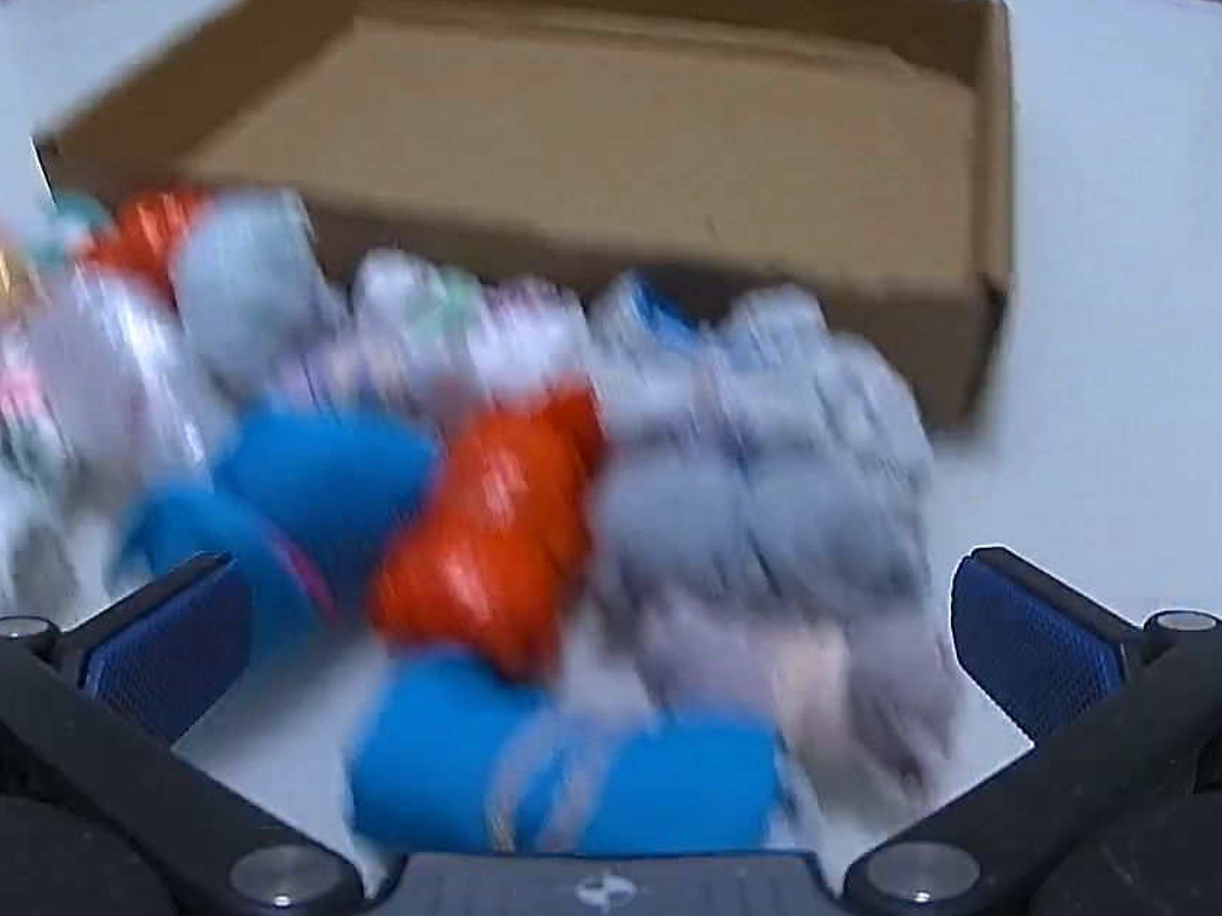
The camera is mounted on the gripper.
Would the robot find the orange bag located at x=500, y=541 narrow enough for its fingers, which open to 2 centimeters? (yes/no)
No.
Using the cardboard box located at x=555, y=116 as the baseline, is the orange bag located at x=500, y=541 closer to the camera or farther from it?
closer
Assuming the orange bag located at x=500, y=541 stays put, should the cardboard box located at x=555, y=116 be carried down or up in the picture to reach it?
down
